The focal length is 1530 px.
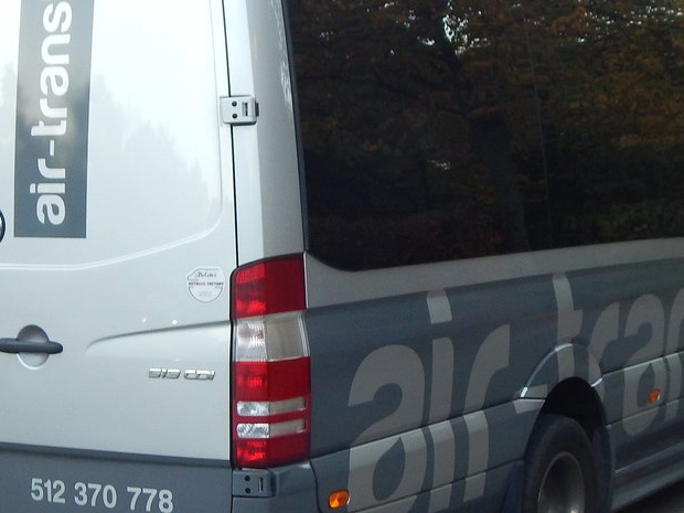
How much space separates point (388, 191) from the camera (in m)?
4.85

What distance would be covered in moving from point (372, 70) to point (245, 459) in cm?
132

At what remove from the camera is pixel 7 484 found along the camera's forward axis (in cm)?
475

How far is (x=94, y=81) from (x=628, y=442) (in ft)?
9.91

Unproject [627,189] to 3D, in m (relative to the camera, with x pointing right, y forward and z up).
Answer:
(1.20, 6.43, 0.28)

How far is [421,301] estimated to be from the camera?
196 inches

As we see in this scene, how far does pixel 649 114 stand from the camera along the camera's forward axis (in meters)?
6.72

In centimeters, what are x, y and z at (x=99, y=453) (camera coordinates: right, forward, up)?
(-72, 457, -59)

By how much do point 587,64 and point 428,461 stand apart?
1997mm

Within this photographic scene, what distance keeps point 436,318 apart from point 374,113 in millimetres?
715

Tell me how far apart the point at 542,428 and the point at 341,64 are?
70.5 inches

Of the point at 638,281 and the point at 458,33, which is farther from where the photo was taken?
the point at 638,281

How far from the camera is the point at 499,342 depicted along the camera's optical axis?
17.7ft

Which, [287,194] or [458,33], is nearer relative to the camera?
[287,194]

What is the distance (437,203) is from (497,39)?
82 cm

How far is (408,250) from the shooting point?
194 inches

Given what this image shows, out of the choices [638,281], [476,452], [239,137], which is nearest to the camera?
[239,137]

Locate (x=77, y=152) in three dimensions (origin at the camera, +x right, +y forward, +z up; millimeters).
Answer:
(-793, 4575, 311)

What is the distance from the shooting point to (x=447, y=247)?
513 cm

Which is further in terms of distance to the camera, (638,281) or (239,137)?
(638,281)

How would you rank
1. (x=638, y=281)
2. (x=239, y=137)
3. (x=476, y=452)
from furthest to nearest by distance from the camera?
(x=638, y=281) → (x=476, y=452) → (x=239, y=137)

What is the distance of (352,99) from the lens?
4756mm

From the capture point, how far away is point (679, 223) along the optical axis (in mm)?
6873
